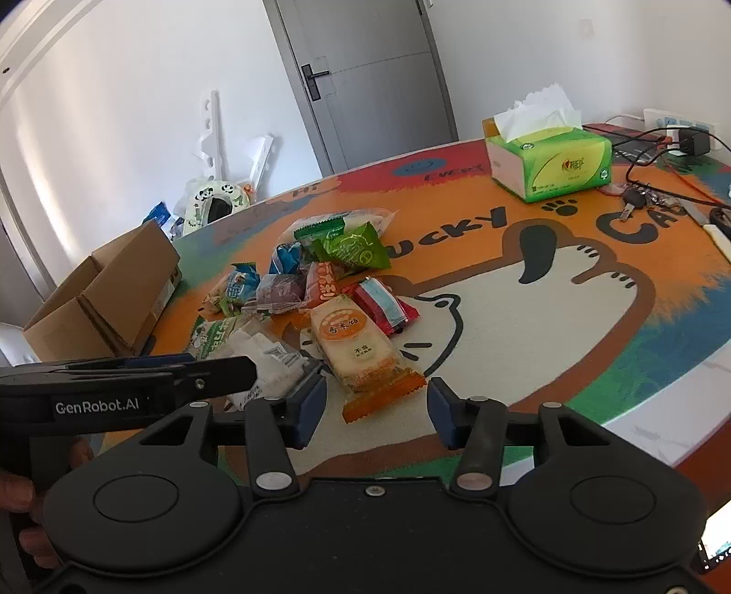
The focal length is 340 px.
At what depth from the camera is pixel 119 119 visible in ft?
4.922

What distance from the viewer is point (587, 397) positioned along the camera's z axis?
0.153 metres

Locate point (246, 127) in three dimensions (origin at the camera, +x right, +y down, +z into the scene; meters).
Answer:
(-0.763, -1.030, 1.734)

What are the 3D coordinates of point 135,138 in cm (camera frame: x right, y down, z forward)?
(-153.2, -104.5, 160.5)

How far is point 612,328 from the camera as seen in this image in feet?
0.593

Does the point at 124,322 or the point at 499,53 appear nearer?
the point at 124,322

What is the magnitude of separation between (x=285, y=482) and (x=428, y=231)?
0.317 meters

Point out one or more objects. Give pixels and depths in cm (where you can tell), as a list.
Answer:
- charger (690, 142)
- green tissue box (548, 160): 30.6 cm
- orange-labelled cracker packet (357, 347): 20.0 cm
- door (366, 78): 167.7 cm

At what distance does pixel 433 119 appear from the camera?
73.42 inches

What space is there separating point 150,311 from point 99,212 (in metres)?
2.367

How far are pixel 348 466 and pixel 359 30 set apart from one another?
2113mm

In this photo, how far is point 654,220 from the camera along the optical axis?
0.254 m

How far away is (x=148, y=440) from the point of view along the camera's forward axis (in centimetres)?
6.6

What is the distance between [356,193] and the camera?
0.513 m

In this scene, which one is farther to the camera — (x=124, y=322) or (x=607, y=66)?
(x=607, y=66)

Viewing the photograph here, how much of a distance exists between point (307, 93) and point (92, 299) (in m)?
1.873

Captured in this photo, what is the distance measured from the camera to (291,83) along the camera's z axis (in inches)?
64.28
